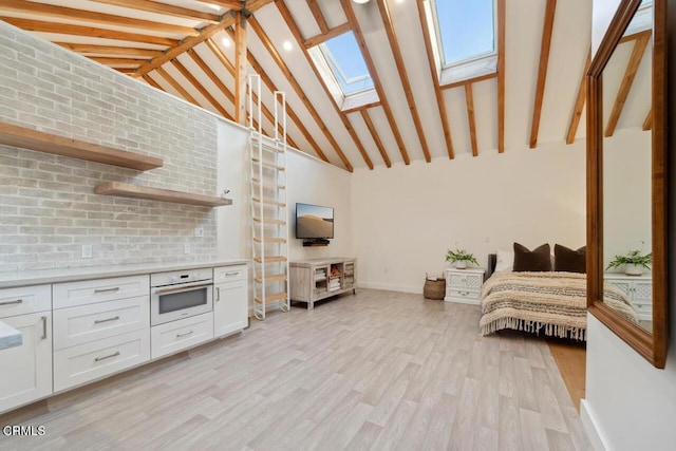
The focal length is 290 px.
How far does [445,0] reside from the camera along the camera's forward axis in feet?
11.8

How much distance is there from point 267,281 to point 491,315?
9.19 ft

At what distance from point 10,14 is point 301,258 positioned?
14.8 ft

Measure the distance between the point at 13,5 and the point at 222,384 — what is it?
407 cm

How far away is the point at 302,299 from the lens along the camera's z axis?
4.45m

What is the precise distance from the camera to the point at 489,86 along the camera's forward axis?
414cm

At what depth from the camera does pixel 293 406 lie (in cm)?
194

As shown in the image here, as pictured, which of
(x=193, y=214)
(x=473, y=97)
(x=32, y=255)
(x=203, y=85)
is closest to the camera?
(x=32, y=255)

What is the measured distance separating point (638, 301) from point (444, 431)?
3.96ft

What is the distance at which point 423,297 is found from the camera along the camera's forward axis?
17.5 ft

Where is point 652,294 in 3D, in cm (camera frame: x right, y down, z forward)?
(108, 24, 100)

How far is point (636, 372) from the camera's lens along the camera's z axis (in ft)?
3.81

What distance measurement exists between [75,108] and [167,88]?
3.99 meters

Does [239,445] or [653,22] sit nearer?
[653,22]

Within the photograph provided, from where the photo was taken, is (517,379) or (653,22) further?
(517,379)

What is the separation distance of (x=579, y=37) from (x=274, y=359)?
478 centimetres

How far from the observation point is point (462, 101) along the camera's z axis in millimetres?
4453

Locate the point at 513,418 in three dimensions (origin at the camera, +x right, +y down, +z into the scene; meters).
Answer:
(1.11, 1.22, 1.83)

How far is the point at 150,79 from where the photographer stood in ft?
18.4

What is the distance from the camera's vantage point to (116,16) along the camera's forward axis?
3.47 m

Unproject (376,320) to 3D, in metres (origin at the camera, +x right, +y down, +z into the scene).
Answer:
(0.51, 1.27, 3.86)

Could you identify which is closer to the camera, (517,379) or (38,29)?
(517,379)

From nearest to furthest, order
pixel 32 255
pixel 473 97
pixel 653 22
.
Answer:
pixel 653 22
pixel 32 255
pixel 473 97
